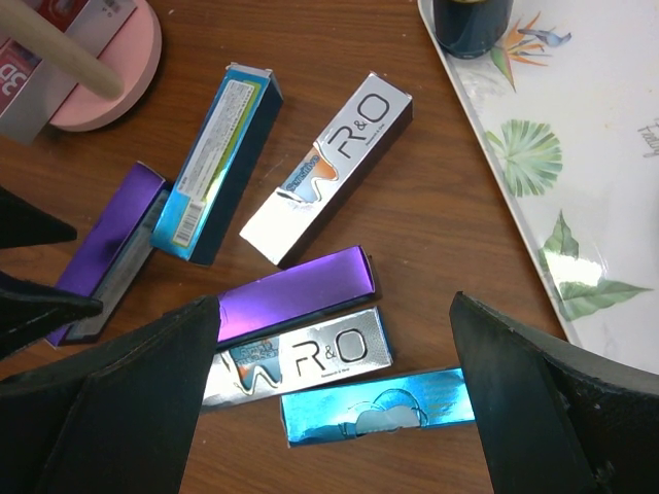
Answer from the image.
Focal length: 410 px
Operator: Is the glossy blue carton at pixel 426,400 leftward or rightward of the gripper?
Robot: It's right for the glossy blue carton at pixel 426,400.
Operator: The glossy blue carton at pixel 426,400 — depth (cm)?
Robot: About 30 cm.
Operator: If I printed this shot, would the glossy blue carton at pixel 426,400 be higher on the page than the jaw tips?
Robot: No.
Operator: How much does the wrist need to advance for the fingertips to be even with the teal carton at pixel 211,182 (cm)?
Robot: 21 cm ahead.
